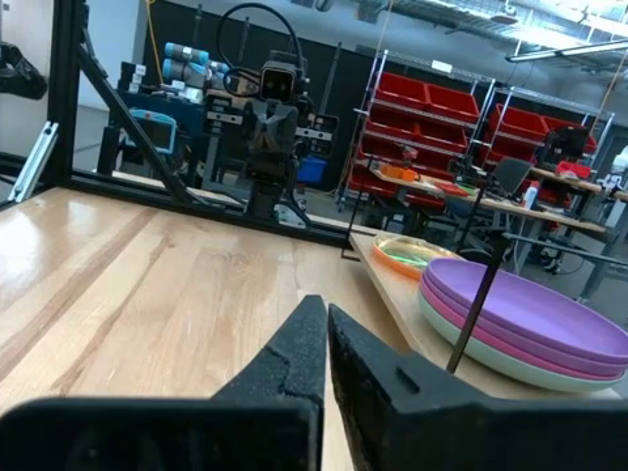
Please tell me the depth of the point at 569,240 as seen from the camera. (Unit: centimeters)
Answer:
385.6 cm
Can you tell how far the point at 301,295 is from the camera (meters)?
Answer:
0.547 m
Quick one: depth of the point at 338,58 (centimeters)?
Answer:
425.3 cm
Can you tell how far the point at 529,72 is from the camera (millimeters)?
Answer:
4865 mm
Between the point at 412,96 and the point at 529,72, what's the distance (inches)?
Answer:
76.2 in
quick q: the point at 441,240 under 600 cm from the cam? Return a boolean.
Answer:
true
